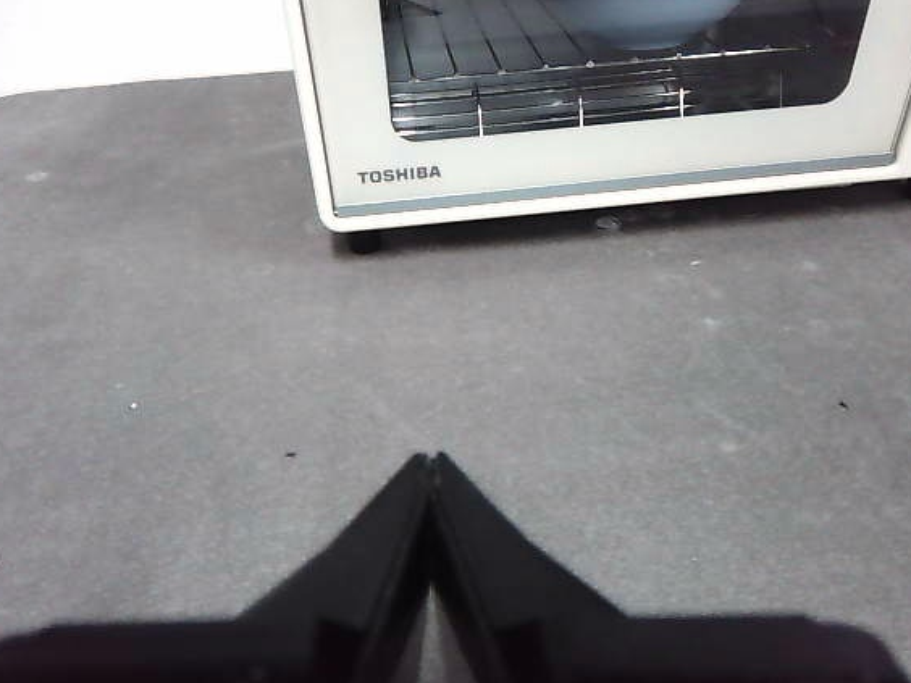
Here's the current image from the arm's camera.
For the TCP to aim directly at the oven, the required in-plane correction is two centimetres right and six centimetres up.
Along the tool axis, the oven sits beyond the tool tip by twenty-six centimetres.
